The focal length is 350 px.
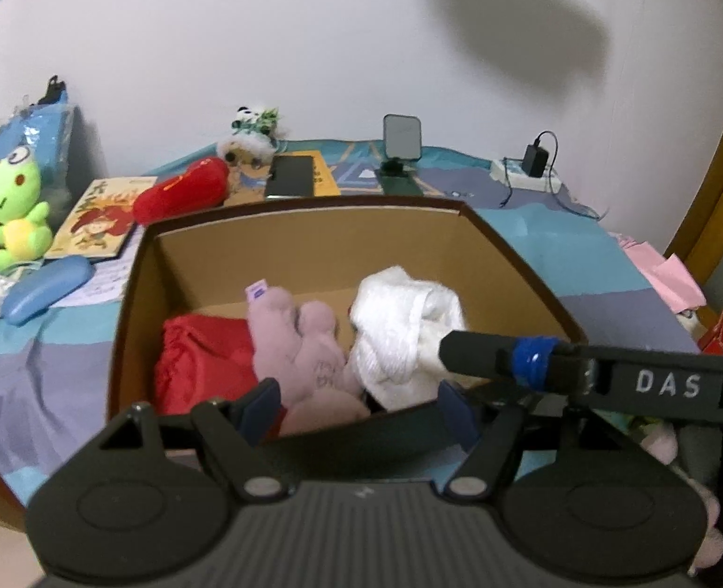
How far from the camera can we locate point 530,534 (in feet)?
0.14

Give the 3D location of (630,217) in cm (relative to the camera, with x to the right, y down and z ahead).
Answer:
(95.7, -27.9, 94.9)

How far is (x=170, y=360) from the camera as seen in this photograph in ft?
0.71

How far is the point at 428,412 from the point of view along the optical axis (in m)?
0.18

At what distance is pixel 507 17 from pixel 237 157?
23.53 inches

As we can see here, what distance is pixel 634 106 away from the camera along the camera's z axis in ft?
2.11

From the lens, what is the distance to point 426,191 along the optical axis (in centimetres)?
60.3

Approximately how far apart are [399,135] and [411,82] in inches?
5.53

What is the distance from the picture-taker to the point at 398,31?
50.0 cm

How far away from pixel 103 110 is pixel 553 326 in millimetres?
775

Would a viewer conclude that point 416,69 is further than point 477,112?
No

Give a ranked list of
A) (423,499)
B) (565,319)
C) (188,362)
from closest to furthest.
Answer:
(423,499)
(188,362)
(565,319)

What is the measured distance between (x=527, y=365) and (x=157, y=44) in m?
0.69

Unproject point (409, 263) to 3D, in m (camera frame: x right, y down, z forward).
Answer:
(0.054, -0.035, 0.391)

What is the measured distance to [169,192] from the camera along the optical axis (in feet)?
1.39

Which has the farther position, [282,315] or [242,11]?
[242,11]

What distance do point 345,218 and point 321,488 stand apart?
0.30 m

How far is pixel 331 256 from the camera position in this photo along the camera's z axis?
1.168 ft

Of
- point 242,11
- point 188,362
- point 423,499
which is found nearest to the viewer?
point 423,499

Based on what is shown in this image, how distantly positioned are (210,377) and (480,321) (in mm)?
267

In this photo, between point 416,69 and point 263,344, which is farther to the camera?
point 416,69

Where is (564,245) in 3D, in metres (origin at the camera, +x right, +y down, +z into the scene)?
(0.353, -0.086, 0.533)

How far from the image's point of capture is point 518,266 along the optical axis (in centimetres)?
28.8
